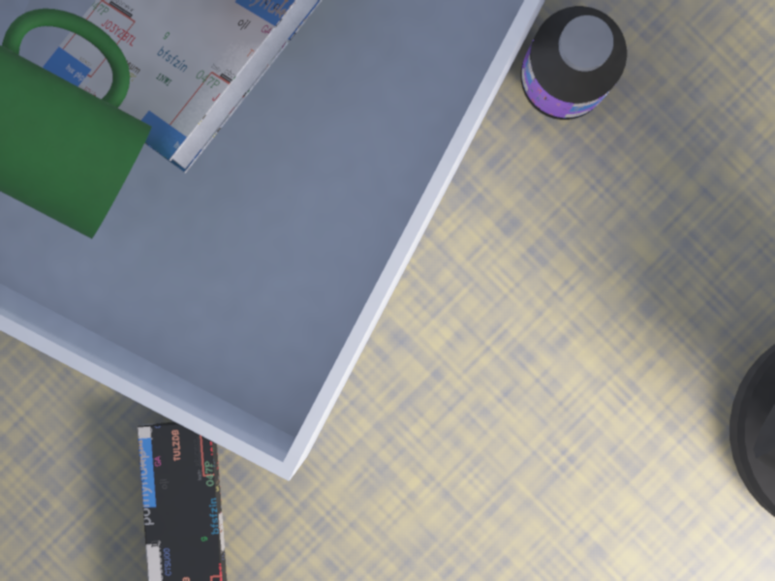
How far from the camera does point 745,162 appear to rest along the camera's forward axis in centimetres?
120.7

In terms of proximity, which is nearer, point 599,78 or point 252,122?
point 599,78

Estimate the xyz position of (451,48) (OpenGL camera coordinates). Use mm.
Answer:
(41, 155, -1206)

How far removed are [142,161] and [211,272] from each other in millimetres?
84

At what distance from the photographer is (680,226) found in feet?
3.957

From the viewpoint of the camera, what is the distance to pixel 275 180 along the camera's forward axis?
3.950 ft

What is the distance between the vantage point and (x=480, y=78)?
120.6cm

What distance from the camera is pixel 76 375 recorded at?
1.203 metres

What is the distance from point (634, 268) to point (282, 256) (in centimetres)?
22.5

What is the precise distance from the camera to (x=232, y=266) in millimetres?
1202

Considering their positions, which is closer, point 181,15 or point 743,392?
point 181,15

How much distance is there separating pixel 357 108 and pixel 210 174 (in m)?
0.103

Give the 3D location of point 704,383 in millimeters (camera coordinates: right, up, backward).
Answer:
(203, -60, -1203)

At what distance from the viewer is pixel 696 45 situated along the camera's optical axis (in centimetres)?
120.9

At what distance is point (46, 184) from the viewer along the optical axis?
39.62 inches

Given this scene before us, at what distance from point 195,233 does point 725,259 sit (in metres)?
0.340

